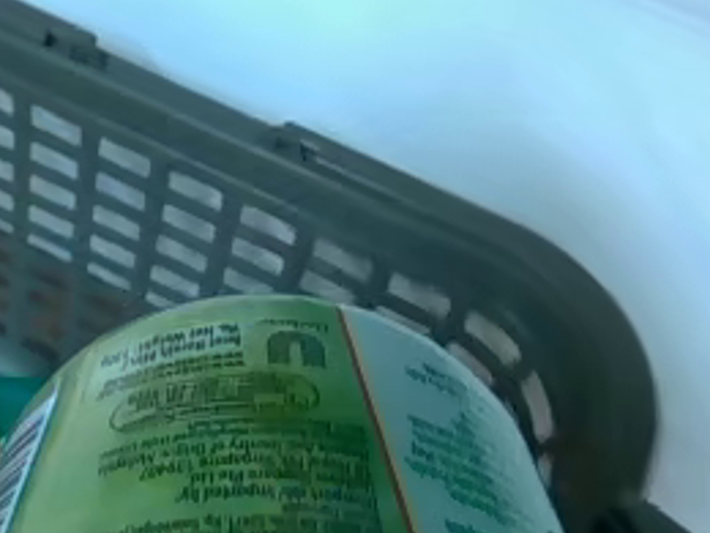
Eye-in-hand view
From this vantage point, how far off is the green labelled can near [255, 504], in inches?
2.8 in.
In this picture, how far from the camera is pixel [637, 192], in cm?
42.1 cm.
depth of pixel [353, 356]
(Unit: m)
0.092 m.
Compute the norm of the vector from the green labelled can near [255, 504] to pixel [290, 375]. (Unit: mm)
17 mm.
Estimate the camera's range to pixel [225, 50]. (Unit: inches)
17.0 in.
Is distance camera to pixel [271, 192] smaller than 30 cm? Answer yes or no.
No.
